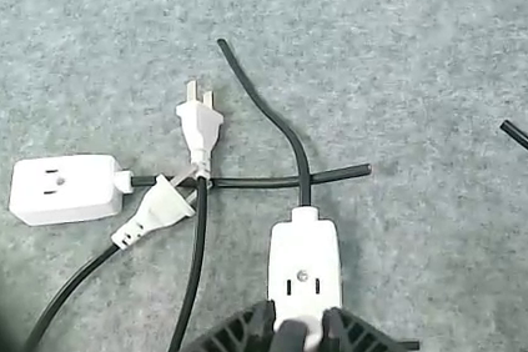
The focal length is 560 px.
The white plug @ (64, 187): how long? (Unit: mm) Return JSON.

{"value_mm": 57}

Give me the width of the white plug @ (64, 187), please. (Unit: mm) Return JSON.

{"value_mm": 32}

